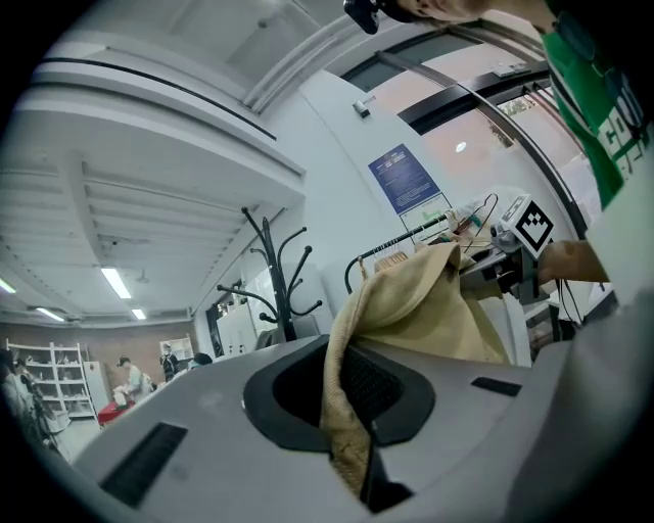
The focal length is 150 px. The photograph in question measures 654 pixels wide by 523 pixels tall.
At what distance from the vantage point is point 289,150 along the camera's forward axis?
156.2 cm

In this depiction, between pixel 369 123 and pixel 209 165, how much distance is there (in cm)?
125.7

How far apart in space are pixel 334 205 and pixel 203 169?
974 millimetres

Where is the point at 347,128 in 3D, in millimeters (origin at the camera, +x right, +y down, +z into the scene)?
(160, -1200, 1128)

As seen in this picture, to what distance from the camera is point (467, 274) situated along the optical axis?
0.622 ft

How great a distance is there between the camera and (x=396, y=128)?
2.912 ft

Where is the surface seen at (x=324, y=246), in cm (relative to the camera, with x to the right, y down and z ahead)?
(-4.5, -11.6, 121.3)

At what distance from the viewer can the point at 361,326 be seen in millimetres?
110

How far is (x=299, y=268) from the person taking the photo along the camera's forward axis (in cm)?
45.2

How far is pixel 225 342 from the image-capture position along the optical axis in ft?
4.300

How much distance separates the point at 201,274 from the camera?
8.120ft

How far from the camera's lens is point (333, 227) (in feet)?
3.853

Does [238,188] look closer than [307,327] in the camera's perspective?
No

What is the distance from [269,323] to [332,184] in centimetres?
114.5

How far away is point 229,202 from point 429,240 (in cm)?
179.4

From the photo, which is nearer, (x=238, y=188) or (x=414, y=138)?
(x=414, y=138)

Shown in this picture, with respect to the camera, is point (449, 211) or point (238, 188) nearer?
point (449, 211)

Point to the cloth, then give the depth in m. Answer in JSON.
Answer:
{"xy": [409, 305], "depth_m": 0.111}
